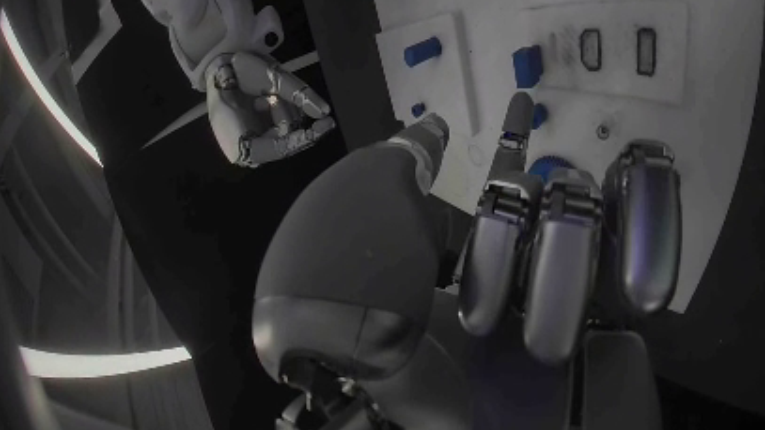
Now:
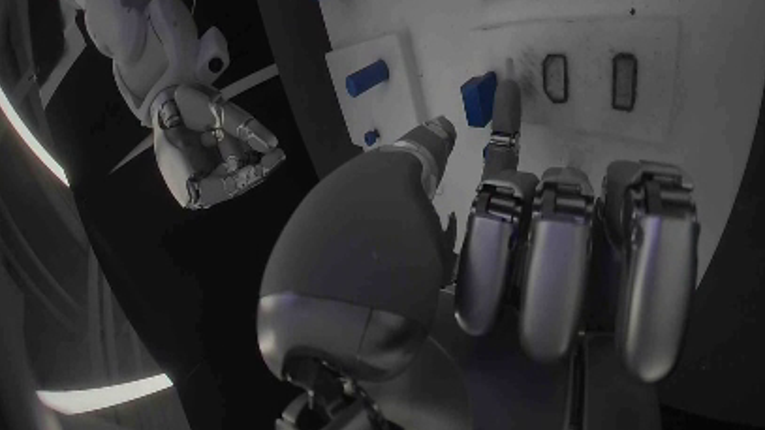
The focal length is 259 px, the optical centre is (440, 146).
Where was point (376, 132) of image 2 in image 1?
[423, 105]
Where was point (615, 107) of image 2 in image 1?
[639, 73]
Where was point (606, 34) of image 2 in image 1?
[631, 13]
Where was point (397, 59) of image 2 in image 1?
[450, 35]
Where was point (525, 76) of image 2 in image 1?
[565, 48]
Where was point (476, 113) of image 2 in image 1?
[525, 76]
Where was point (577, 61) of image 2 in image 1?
[609, 34]
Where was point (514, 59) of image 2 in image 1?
[556, 33]
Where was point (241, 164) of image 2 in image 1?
[292, 128]
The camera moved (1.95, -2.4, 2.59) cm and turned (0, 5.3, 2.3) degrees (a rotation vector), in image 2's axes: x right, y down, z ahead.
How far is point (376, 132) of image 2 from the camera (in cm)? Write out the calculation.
In image 1: (423, 105)
Lens distortion: too large to triangulate
Depth by eye ≈ 26.3 cm
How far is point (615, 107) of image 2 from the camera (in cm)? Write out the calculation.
In image 1: (639, 73)
Lens distortion: too large to triangulate
Depth by eye ≈ 10.7 cm
